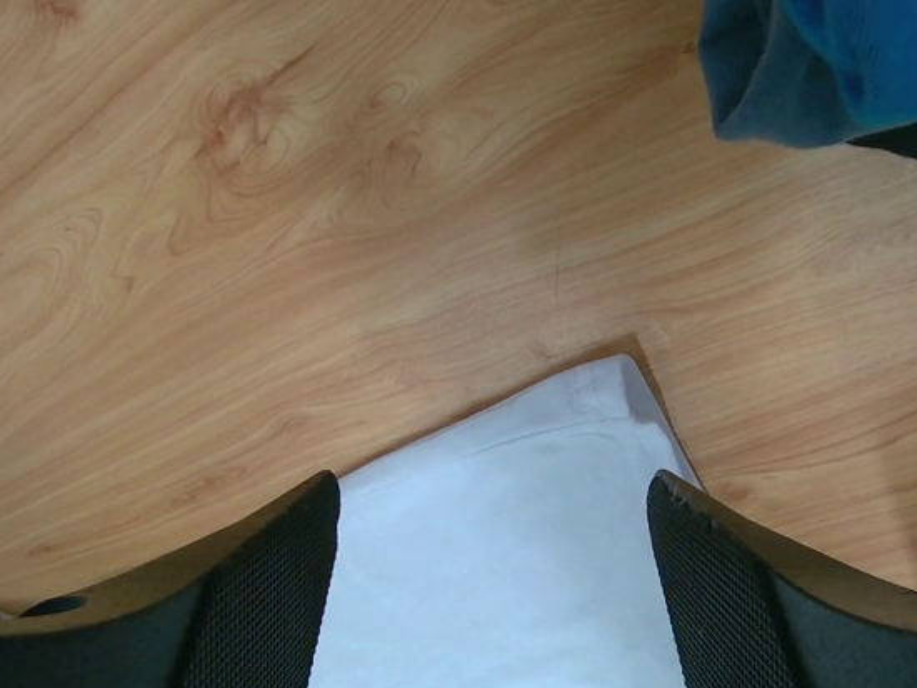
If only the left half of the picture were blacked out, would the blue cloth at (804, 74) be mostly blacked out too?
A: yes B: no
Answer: B
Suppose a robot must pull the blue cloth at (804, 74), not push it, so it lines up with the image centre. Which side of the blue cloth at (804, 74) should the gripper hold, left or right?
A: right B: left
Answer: B
